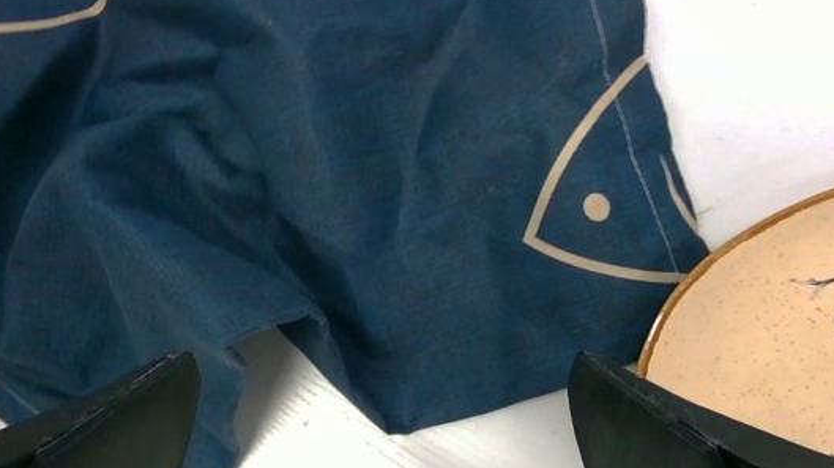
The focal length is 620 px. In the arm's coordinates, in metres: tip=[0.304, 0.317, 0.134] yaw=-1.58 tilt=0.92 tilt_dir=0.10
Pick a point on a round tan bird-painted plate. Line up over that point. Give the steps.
Round tan bird-painted plate: pixel (771, 336)
Where the gripper would land: (427, 339)
Offset right in the image ≈ 0.142 m
Offset up in the image ≈ 0.001 m
Image right, in the arm's axes = (cos(yaw), sin(yaw)) = (cos(-1.58), sin(-1.58)) = (-0.009, -1.000)
Image up, in the arm's axes = (-sin(yaw), cos(yaw)) = (1.000, -0.009)
Move = offset right × image right + offset up × image up = 0.142 × (-0.009, -1.000) + 0.001 × (1.000, -0.009) = (0.000, -0.142) m
Target = tip + move = (0.304, 0.317) + (0.000, -0.142) = (0.304, 0.175) m
Distance to move = √(0.000² + (-0.142)²) = 0.142 m
Lined up already (within 0.02 m)? 0.142 ≥ 0.02, so no
